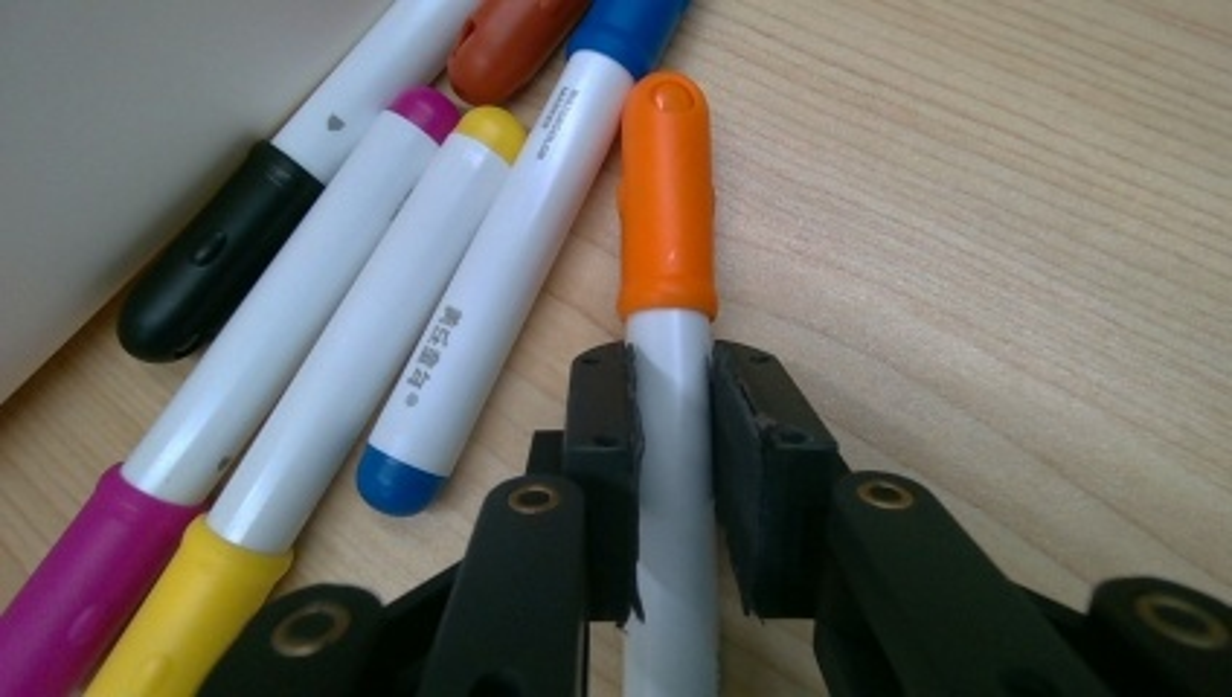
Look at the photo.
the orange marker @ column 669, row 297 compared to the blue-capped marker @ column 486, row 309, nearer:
orange marker
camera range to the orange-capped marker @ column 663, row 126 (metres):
0.09
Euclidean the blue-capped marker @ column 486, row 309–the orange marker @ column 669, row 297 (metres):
0.04
